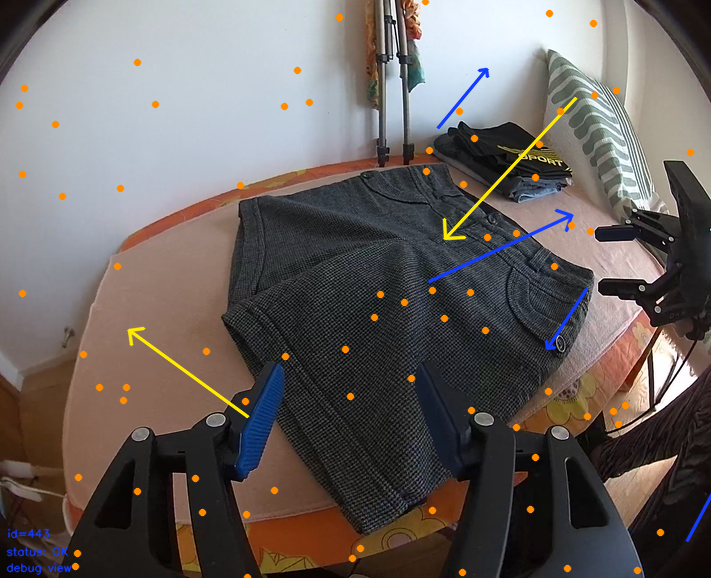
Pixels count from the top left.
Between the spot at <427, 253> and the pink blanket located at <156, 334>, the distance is 0.34 m.
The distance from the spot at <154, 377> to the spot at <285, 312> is 0.18 m.
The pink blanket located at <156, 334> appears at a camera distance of 0.28 m.
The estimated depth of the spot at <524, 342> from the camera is 0.21 m.
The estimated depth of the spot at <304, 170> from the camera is 0.56 m.
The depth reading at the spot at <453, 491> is 0.16 m.
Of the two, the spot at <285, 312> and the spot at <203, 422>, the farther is the spot at <285, 312>.
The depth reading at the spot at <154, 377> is 0.24 m.
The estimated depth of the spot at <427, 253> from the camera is 0.29 m.
